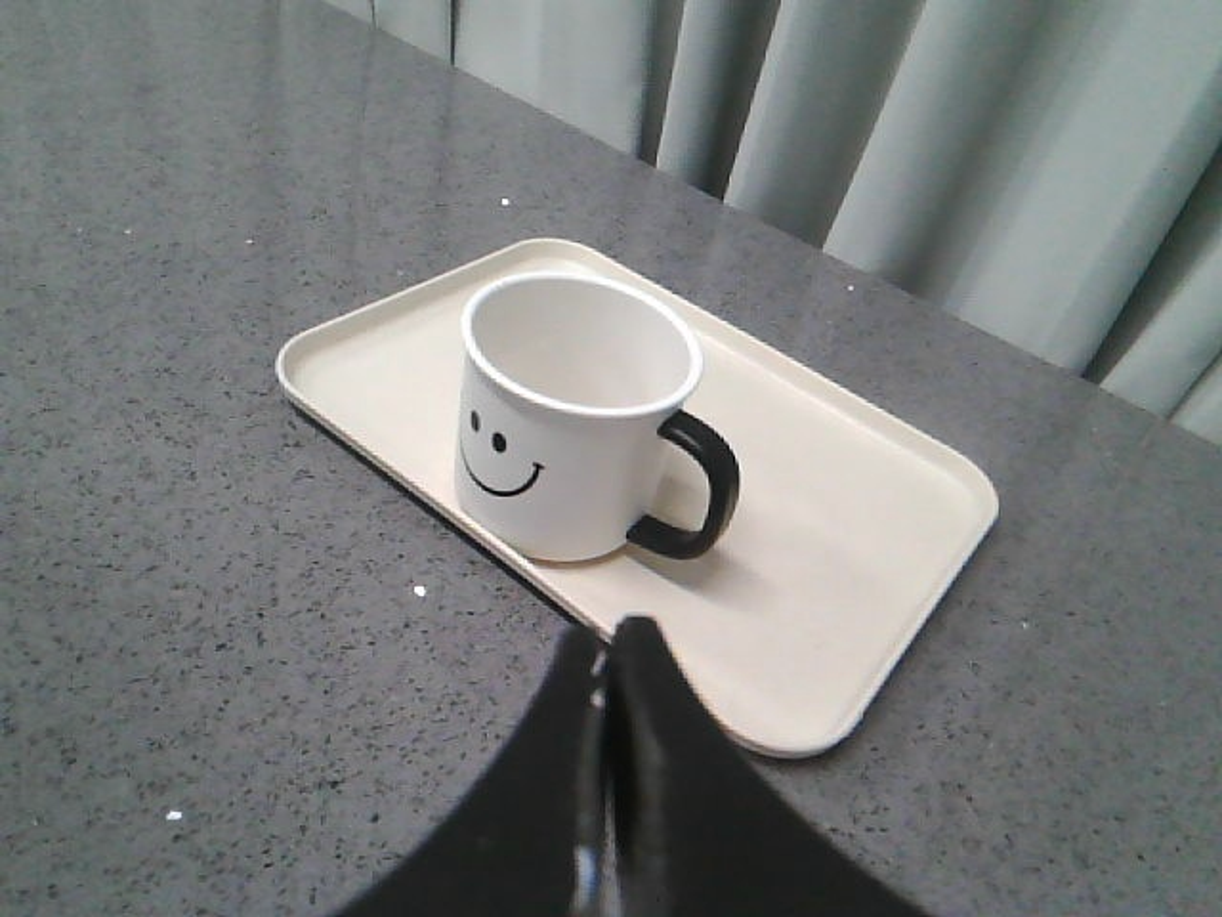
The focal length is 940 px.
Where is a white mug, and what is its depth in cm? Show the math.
Pixel: (583, 367)
Endpoints: (592, 556), (606, 279)
Span in pixels = √((606 − 592)² + (556 − 279)²) = 277 px
Physical span ≈ 11.4 cm
Depth = focal length × physical span ÷ span in pixels = 940 × 11.4 ÷ 277 = 38.7 cm
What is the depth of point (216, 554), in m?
0.361
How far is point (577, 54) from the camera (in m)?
0.703
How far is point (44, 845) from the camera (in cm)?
27.2
